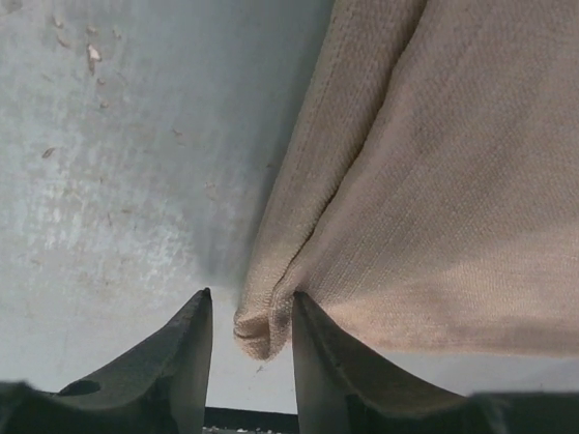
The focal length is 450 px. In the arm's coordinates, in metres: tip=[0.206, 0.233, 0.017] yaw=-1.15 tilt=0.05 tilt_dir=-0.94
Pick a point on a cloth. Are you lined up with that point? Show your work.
Cloth: pixel (476, 222)
Spot straight below the gripper: (251, 295)
Error right in the picture ≈ 0.065 m
Error up in the picture ≈ 0.031 m
Picture right, in the arm's axes = (cos(yaw), sin(yaw)) = (cos(-1.15), sin(-1.15)) = (0.408, -0.913)
Picture up, in the arm's axes = (-sin(yaw), cos(yaw)) = (0.913, 0.408)
Move = error right × picture right + error up × picture up = 0.065 × (0.408, -0.913) + 0.031 × (0.913, 0.408) = (0.055, -0.047) m
New position = tip + move = (0.206, 0.233) + (0.055, -0.047) = (0.261, 0.186) m
Length of the move = √(0.055² + (-0.047)²) = 0.072 m
Lined up (within 0.02 m)? 0.072 ≥ 0.02, so no
